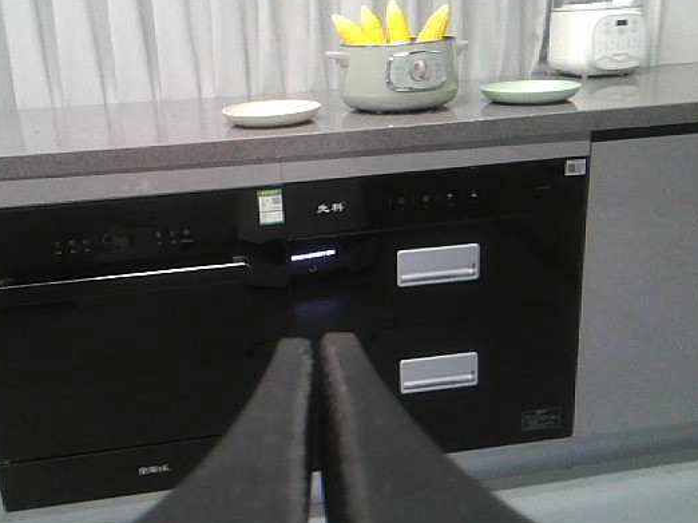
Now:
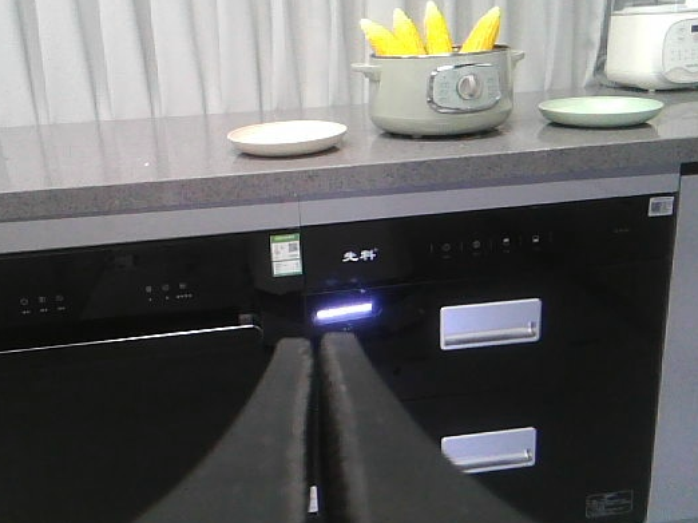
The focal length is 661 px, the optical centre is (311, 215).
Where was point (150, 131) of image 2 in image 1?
[154, 111]
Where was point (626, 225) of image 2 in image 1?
[547, 183]
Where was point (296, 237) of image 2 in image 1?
[278, 192]
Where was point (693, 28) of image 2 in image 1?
[617, 23]
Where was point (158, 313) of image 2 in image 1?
[166, 255]
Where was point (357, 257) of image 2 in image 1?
[329, 209]
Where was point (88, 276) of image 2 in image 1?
[110, 223]
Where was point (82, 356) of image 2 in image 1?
[104, 289]
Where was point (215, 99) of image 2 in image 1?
[209, 84]
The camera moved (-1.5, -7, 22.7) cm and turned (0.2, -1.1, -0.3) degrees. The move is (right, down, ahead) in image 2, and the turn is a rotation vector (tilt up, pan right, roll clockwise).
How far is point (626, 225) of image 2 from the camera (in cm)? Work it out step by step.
Match in image 1: (547, 183)
Lens distortion: small
Without the rotation = (547, 183) rotated by (-0.2, 1.1, 0.3) degrees = (562, 186)
Shift in x = 562 - 626 = -64 px
Pixels from centre = 562 - 311 = 251 px
Depth = (focal length · move right - pixels from centre · move ahead) / shift = (661 · (-1.5) - 251 · 22.7) / (-64) = (-991.5 - 5697.7) / (-64) = -6689.2 / (-64) = 104.5 cm
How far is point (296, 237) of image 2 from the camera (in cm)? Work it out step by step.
Match in image 1: (278, 192)
Lens distortion: small
Without the rotation = (278, 192) rotated by (-0.2, 1.1, 0.3) degrees = (291, 194)
Shift in y = 194 - 237 = -43 px
Pixels from centre = 194 - 215 = -21 px
Depth = (focal length · move down - pixels from centre · move ahead) / shift = (661 · (-7) - (-21) · 22.7) / (-43) = (-4627 - (-476.7)) / (-43) = -4150.3 / (-43) = 96.5 cm
